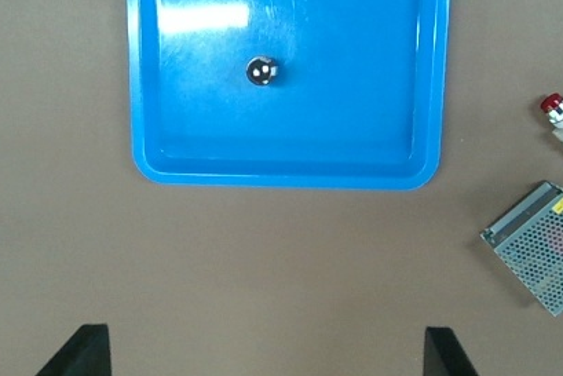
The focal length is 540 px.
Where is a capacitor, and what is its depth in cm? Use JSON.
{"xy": [263, 73], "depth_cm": 54.2}
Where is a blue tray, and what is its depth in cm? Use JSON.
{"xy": [147, 66], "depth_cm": 57.8}
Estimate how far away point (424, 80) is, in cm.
57.3
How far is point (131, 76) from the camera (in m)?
0.571
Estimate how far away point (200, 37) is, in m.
0.586
